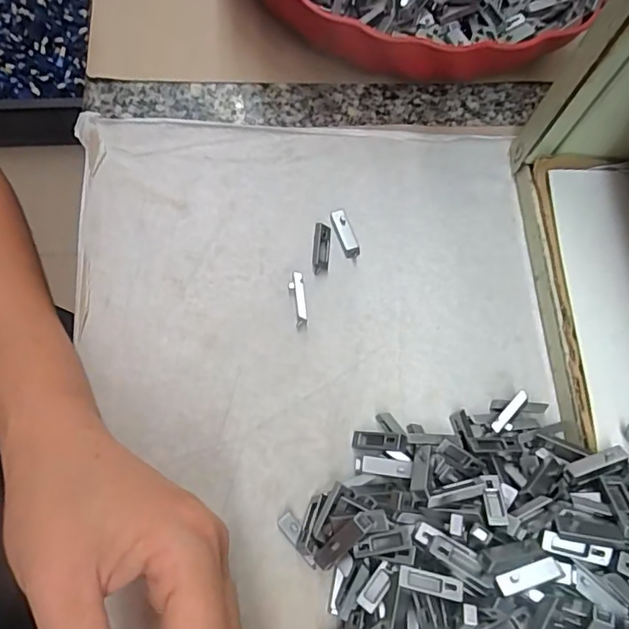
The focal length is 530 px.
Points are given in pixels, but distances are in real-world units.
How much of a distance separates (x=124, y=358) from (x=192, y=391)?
37mm

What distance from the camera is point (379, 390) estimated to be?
25.0cm

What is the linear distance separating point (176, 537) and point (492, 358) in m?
0.17

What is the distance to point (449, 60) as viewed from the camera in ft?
0.89

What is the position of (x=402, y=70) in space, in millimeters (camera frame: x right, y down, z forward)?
(47, -131, 292)

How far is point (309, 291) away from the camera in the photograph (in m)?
0.27

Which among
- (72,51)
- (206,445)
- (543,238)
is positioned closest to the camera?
(206,445)

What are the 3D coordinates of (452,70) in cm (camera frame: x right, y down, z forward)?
(7.2, -12.8, 28.7)

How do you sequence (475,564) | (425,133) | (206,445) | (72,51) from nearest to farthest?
(475,564) < (206,445) < (425,133) < (72,51)

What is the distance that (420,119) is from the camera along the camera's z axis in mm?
303

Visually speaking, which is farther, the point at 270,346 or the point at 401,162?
the point at 401,162

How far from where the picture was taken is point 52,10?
3.470 ft

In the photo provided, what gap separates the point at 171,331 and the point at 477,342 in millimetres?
150

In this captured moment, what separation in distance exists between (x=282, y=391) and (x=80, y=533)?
11.3cm

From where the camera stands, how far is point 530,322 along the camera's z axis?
0.27 metres

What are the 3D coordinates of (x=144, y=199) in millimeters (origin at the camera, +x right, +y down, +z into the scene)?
(-90, -60, 275)

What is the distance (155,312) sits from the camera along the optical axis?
0.828ft

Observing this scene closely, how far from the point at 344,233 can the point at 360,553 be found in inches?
6.03

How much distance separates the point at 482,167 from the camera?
0.972ft

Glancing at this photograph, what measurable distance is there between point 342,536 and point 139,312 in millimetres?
139

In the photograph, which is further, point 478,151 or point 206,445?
point 478,151

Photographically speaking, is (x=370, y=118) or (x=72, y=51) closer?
(x=370, y=118)

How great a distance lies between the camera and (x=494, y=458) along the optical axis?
0.23 meters
